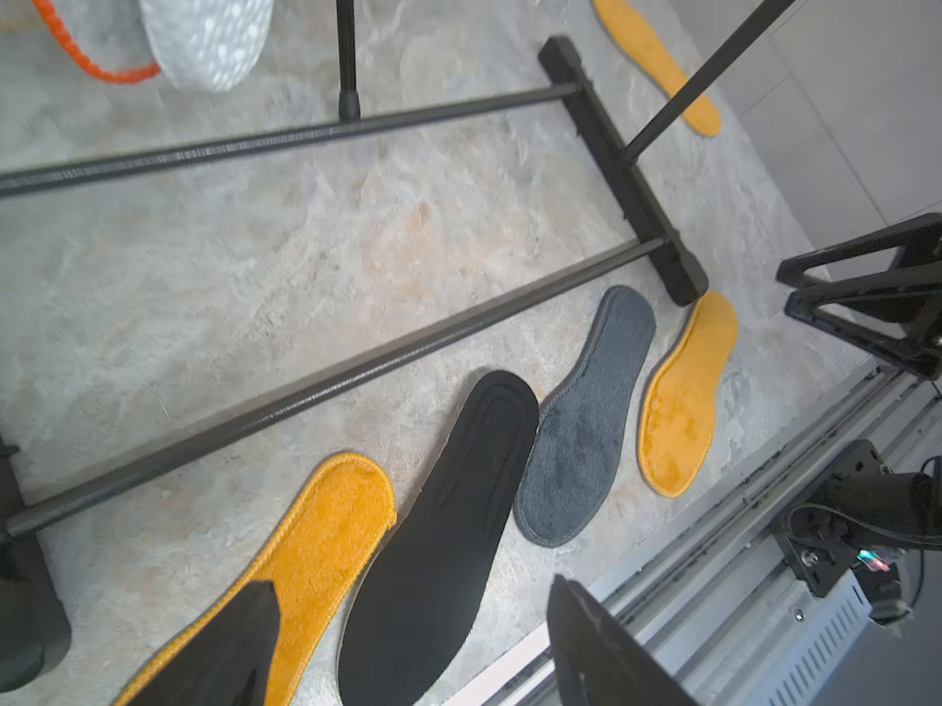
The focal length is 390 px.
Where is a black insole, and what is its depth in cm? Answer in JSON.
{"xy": [417, 601], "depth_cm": 25.4}
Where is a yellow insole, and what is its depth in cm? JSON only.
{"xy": [680, 403], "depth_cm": 38.0}
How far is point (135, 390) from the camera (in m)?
0.24
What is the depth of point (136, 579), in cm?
21.6
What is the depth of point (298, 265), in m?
0.29
